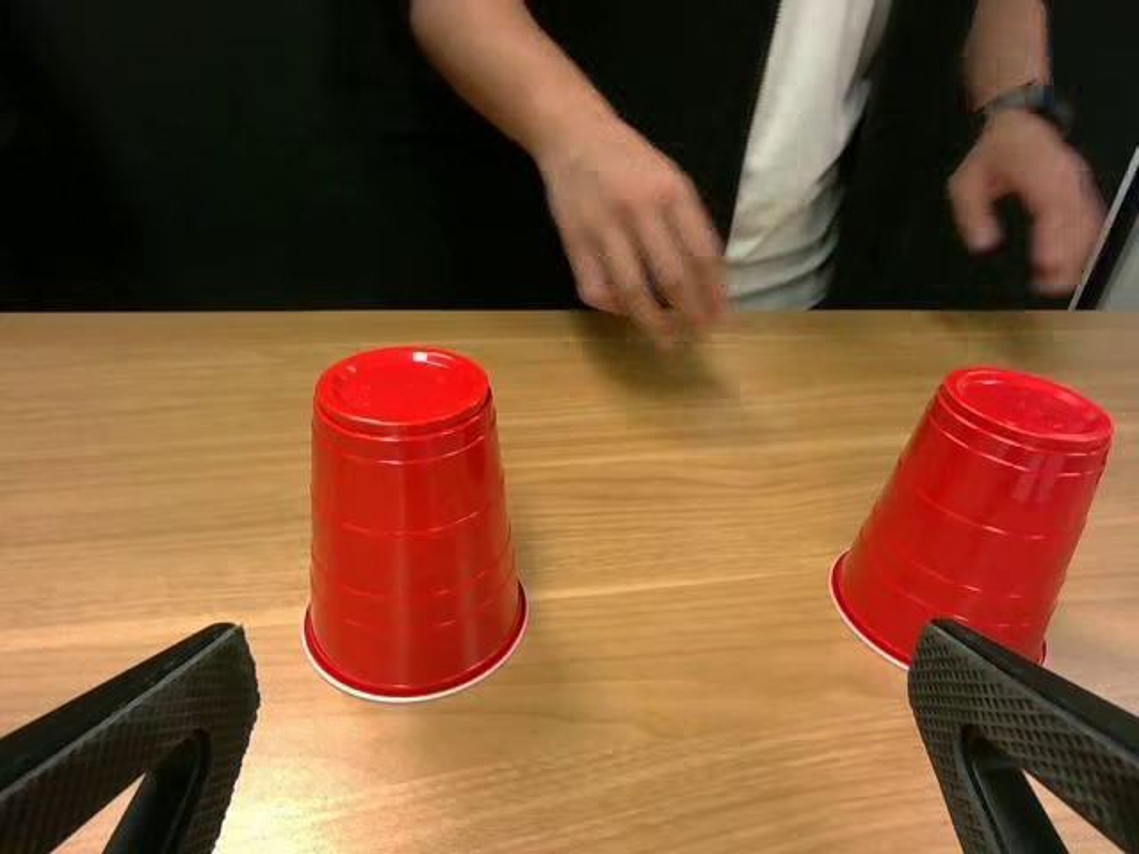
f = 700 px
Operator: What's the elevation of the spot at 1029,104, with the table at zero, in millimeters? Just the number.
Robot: 201
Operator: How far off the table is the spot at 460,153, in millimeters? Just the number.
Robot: 121
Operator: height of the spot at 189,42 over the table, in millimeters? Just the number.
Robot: 194
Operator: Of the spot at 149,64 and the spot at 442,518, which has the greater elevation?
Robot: spot at 149,64
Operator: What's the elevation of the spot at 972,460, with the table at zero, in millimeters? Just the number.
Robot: 93
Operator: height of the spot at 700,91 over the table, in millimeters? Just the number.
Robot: 185
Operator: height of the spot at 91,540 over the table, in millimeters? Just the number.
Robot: 0
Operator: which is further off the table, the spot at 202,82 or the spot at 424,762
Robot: spot at 202,82
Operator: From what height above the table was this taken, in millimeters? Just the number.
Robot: 230
